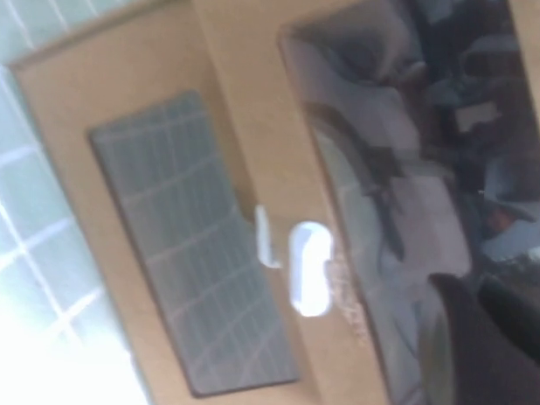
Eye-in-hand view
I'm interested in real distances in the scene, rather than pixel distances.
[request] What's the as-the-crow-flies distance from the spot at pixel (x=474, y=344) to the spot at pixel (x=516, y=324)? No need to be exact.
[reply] Roughly 19 millimeters.
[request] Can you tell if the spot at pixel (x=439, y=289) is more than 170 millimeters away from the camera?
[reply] nope
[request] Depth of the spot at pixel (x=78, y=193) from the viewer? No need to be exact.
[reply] The camera is 318 millimeters from the spot at pixel (x=78, y=193).
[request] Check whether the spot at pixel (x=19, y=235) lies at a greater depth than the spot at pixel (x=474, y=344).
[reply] yep
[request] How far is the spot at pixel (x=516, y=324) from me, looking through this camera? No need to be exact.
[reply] About 97 millimeters.
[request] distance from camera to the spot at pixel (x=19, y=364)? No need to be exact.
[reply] 268 millimeters, roughly.
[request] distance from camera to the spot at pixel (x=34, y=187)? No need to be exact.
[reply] Estimated at 303 millimeters.
